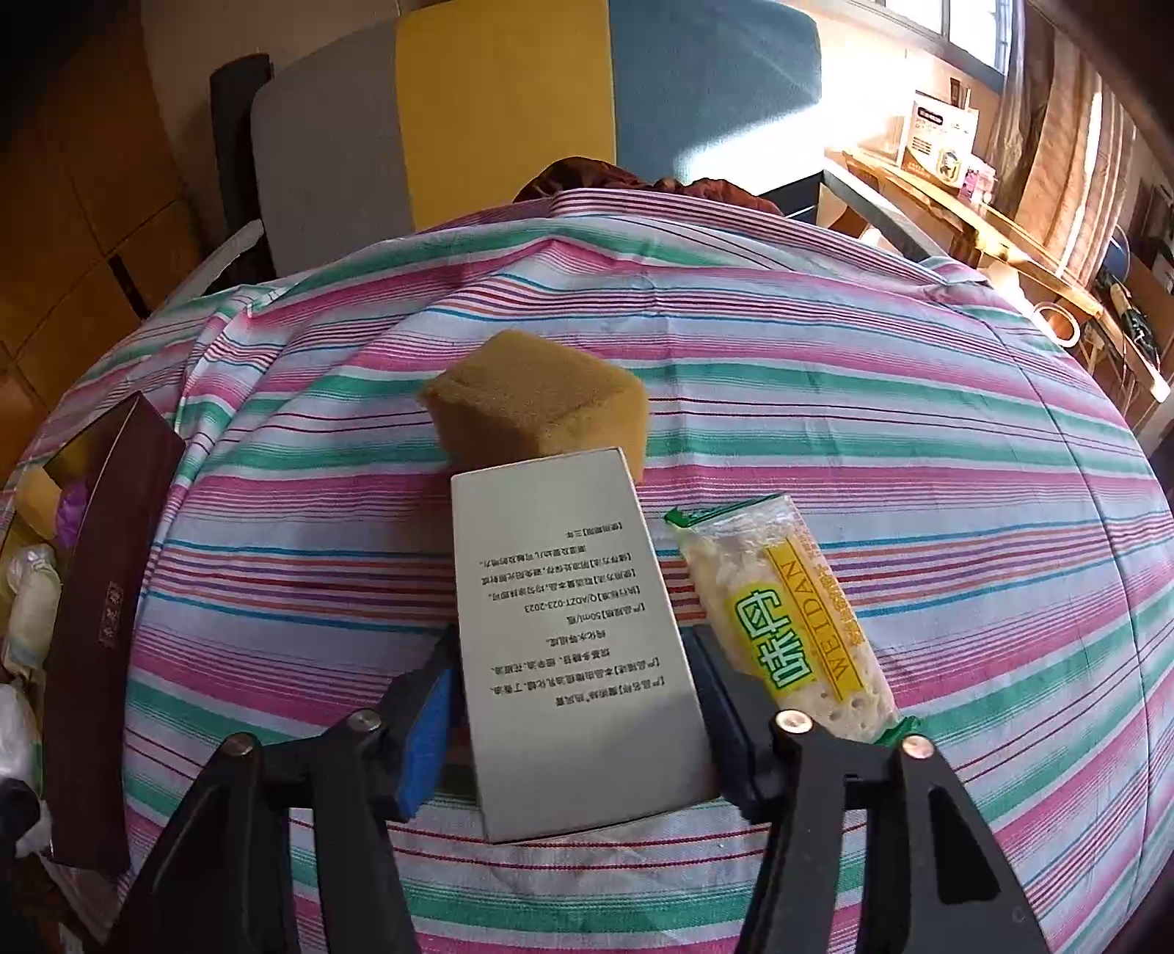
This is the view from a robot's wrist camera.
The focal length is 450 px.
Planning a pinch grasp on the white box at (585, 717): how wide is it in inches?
1.9 inches.
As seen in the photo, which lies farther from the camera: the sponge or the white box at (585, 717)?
The sponge.
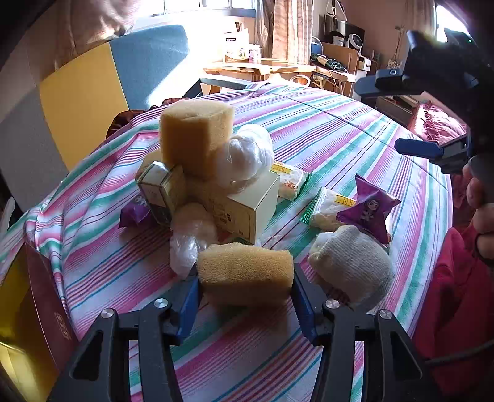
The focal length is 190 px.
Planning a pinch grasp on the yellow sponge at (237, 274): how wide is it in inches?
2.1 inches.
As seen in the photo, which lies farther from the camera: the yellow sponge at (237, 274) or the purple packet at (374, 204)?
The purple packet.
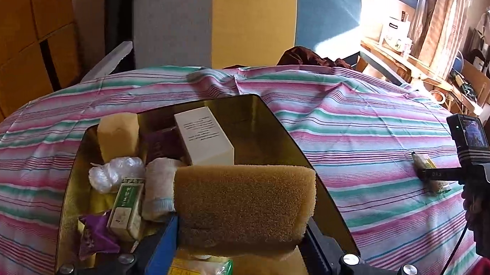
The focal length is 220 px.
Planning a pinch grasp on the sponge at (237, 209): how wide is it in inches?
1.7 inches.
